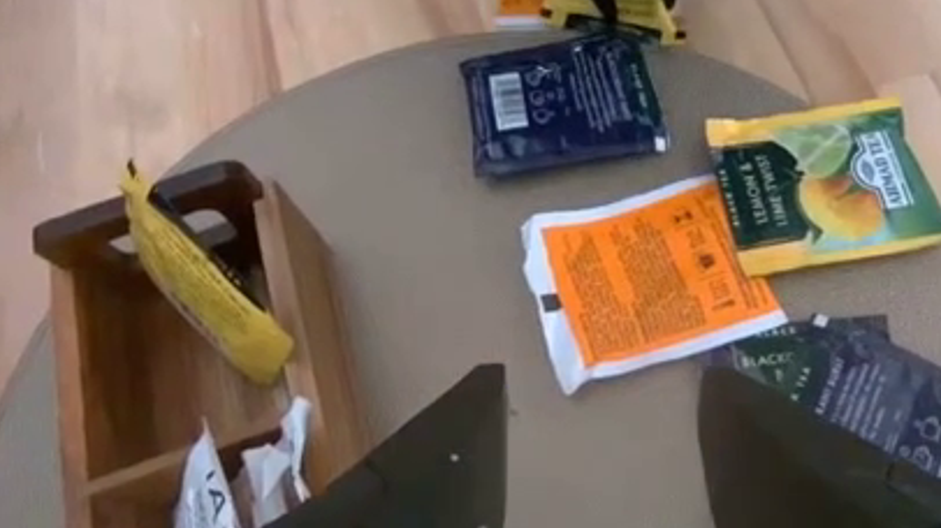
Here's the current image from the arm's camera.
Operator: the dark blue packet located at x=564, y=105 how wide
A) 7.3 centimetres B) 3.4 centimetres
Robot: A
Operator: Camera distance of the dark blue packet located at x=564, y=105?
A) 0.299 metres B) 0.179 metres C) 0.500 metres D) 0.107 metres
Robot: A
